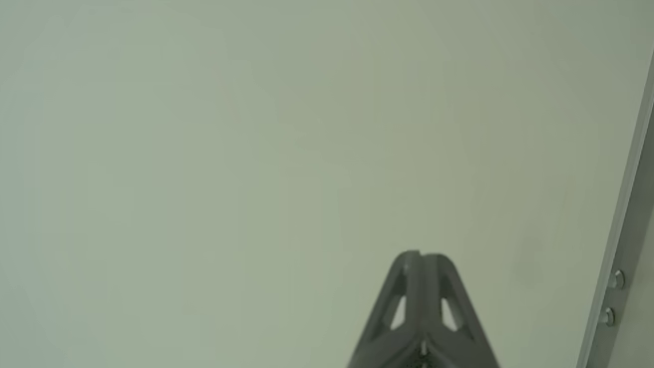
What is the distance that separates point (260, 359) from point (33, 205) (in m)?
0.434

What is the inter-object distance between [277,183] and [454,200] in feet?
0.894

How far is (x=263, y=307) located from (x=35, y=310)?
1.240 feet

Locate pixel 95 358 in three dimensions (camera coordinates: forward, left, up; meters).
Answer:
(0.914, 0.409, -0.312)

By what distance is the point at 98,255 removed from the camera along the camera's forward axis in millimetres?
831

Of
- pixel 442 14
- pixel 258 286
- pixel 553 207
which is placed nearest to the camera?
pixel 442 14

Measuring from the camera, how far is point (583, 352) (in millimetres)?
844

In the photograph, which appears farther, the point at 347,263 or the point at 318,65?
the point at 347,263

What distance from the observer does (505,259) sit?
2.563 ft

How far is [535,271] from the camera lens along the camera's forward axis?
78.5cm

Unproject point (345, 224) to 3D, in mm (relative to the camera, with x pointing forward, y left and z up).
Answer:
(781, -31, -65)

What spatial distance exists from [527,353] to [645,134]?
453mm

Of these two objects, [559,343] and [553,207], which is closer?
[553,207]

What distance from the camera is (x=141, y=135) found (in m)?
0.747

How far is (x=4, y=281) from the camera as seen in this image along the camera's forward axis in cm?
84.9

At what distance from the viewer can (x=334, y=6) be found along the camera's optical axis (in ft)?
2.147

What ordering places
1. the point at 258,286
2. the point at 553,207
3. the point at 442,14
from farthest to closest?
the point at 258,286
the point at 553,207
the point at 442,14

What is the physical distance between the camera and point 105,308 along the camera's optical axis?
34.36 inches

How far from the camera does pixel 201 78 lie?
0.708m

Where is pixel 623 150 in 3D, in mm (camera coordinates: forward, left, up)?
(679, -444, 54)

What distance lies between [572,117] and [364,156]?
0.309 metres

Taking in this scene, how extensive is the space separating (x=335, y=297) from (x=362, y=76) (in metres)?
0.374

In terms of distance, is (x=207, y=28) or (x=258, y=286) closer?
(x=207, y=28)
